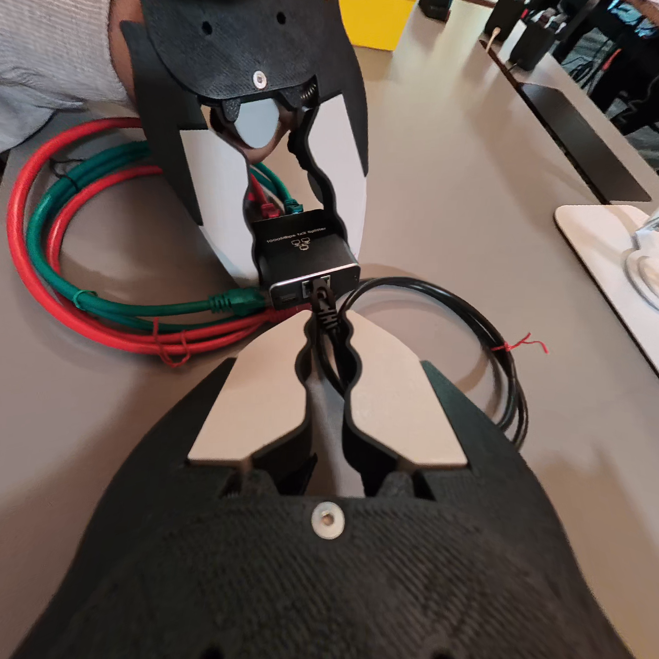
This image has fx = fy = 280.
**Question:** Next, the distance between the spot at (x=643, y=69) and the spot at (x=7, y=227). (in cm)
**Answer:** About 215.3 cm.

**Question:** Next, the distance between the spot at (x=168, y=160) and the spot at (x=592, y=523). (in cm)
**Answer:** About 31.5 cm.

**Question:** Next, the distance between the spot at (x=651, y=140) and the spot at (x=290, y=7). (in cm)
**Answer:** About 330.6 cm.

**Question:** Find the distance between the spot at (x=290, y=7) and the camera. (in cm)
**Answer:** About 11.2 cm.

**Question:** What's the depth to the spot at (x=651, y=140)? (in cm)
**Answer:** About 202.9 cm.

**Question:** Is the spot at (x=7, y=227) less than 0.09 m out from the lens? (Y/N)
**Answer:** N.

